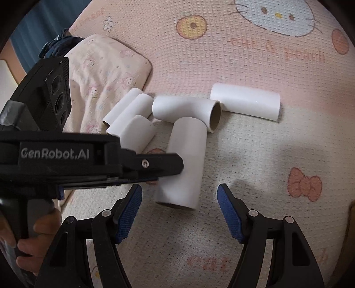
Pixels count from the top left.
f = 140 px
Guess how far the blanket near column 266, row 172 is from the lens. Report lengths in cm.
It's roughly 12.4 cm from the lens.

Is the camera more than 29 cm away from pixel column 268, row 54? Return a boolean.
false

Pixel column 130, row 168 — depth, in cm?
Maybe 8.2 cm.

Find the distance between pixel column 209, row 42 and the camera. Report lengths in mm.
Close to 199 mm.

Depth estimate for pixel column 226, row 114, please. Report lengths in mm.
187 mm from the camera.

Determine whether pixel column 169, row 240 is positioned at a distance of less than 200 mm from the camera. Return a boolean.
true

